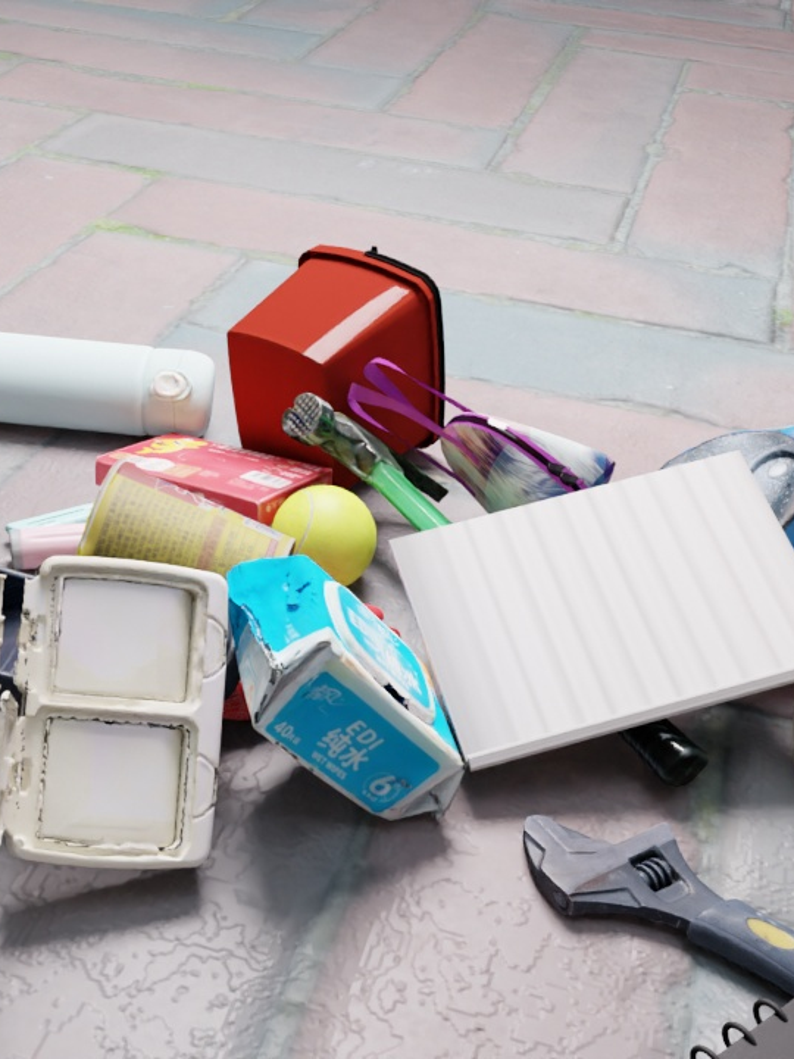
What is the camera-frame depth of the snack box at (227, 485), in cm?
89.5
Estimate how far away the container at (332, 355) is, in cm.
96.6
